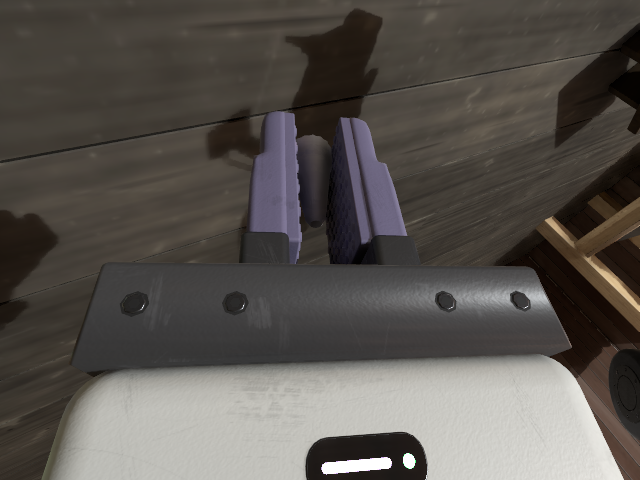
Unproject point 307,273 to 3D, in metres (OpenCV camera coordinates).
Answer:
(-0.003, 0.007, 0.069)

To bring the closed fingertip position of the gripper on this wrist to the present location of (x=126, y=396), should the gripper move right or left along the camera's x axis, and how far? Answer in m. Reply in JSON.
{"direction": "left", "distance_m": 0.026}

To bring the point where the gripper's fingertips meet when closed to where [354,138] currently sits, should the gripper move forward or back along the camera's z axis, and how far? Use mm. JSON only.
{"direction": "back", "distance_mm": 21}

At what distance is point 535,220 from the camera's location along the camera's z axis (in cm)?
151.9

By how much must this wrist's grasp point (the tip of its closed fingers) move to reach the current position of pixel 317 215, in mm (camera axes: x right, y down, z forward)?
(3, 24, -21)

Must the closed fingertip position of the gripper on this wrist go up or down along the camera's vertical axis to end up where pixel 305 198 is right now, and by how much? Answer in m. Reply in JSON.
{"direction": "down", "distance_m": 0.018}

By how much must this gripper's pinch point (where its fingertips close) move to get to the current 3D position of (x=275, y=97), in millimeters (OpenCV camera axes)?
(-40, -107, 195)

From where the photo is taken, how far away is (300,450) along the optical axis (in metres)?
0.05

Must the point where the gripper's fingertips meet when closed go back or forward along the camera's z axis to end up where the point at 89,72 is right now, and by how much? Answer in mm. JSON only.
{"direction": "forward", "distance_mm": 105}

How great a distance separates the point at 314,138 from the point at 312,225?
0.112ft

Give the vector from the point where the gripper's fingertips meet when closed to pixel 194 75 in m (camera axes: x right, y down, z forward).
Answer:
(-0.099, -0.102, 0.142)

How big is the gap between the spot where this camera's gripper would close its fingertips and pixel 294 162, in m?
0.03

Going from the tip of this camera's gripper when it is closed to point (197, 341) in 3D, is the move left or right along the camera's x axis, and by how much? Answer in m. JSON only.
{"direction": "left", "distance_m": 0.018}

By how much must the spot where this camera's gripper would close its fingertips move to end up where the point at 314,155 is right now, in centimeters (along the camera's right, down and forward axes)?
(0.2, 0.2, -1.1)

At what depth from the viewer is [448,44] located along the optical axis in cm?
37.9

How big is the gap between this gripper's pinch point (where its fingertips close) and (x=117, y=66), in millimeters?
203

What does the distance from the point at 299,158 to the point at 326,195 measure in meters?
0.02

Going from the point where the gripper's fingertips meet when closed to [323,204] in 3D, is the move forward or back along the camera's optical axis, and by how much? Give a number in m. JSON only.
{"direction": "back", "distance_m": 0.018}

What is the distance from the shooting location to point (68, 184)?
11.45 inches
